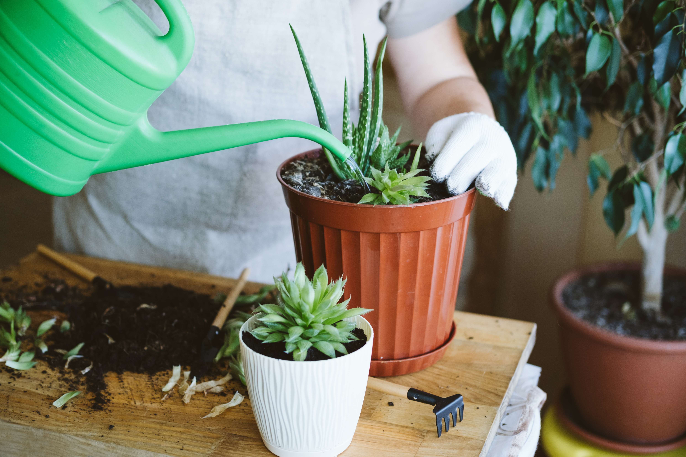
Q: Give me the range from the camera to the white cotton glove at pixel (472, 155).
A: approximately 746 mm
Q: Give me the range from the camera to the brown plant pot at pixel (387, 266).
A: approximately 734 mm
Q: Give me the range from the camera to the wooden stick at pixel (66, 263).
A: approximately 1036 mm
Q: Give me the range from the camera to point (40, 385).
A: approximately 774 mm
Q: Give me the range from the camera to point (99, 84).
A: approximately 614 mm
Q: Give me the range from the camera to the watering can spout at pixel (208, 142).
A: approximately 684 mm
